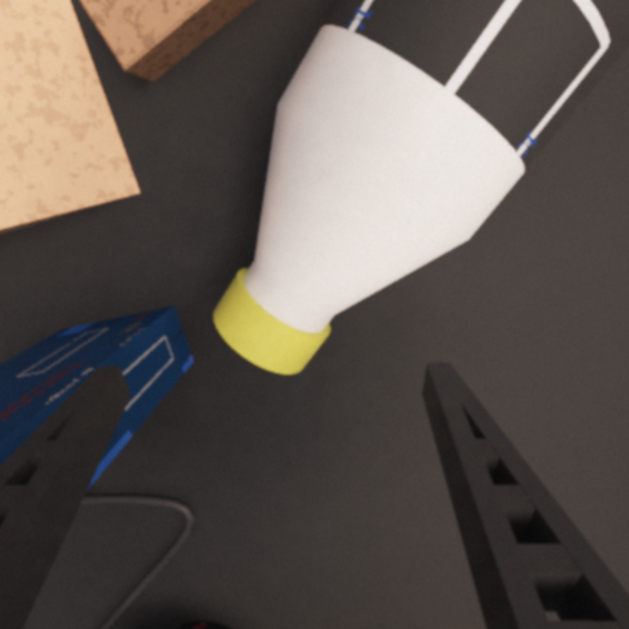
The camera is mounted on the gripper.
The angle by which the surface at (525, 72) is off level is 23°.
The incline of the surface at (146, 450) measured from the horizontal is 0°.
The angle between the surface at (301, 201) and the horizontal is 34°.
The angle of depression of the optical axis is 69°.
